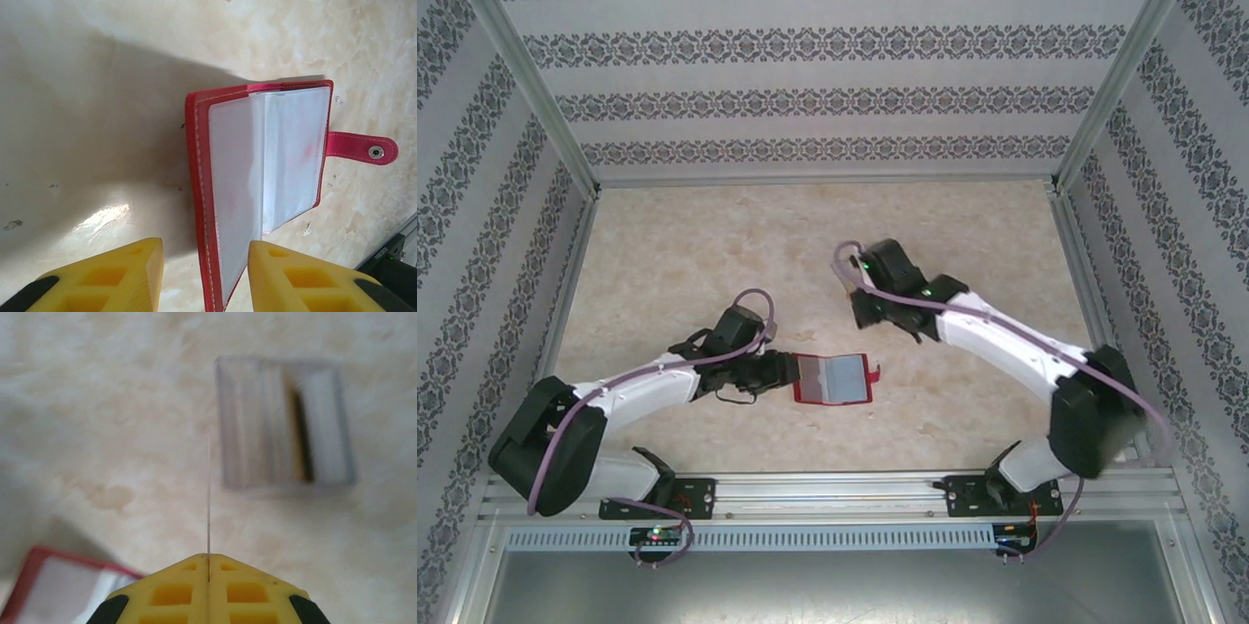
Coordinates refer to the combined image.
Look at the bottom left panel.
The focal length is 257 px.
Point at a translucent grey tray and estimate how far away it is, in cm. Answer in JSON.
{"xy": [225, 429], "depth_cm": 25.0}
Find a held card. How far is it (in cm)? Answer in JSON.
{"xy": [208, 494], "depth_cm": 23.8}
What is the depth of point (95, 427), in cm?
26.0
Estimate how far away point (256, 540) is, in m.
0.227
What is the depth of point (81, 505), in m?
0.244
